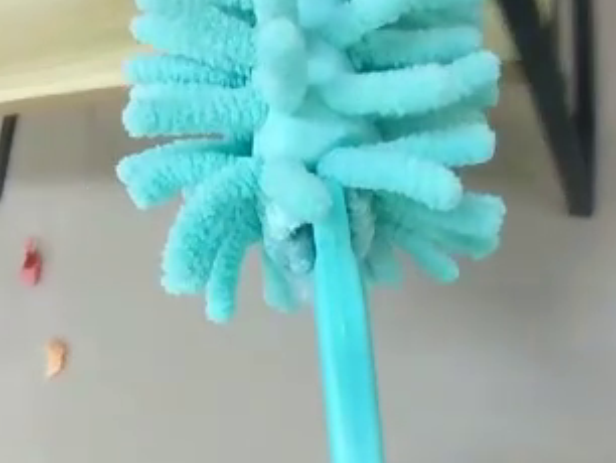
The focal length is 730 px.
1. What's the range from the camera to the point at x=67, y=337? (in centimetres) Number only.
42.6
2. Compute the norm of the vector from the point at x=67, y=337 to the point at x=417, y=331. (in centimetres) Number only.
22.0
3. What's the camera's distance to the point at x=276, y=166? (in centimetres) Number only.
13.3
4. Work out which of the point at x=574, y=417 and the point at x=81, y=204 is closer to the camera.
point at x=574, y=417
